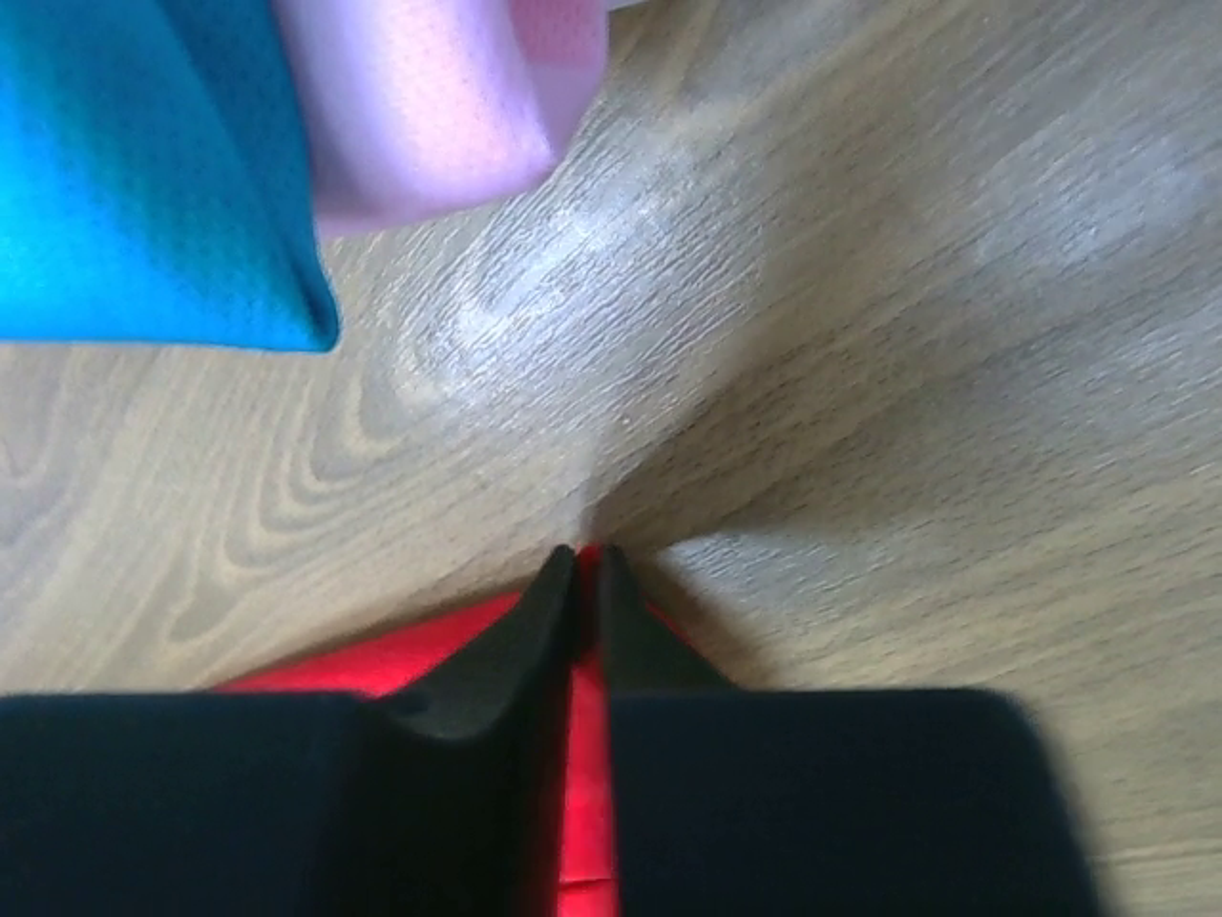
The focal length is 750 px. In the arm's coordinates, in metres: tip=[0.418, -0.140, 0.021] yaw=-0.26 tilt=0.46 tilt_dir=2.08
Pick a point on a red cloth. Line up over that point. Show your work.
Red cloth: pixel (375, 667)
Where the gripper would land: (598, 540)
Offset right in the image: about -0.061 m
Offset up in the image: about -0.054 m
Image right, in the arm's axes = (cos(yaw), sin(yaw)) = (cos(-0.26), sin(-0.26)) = (0.966, -0.257)
Image up, in the arm's axes = (-sin(yaw), cos(yaw)) = (0.257, 0.966)
Move = offset right * image right + offset up * image up = -0.061 * (0.966, -0.257) + (-0.054) * (0.257, 0.966) = (-0.073, -0.036) m
Target = tip + move = (0.418, -0.140) + (-0.073, -0.036) = (0.345, -0.176) m
Length of the move = sqrt((-0.073)^2 + (-0.036)^2) = 0.081 m
Lined up before the move (within 0.02 m)? 0.081 >= 0.02, so no
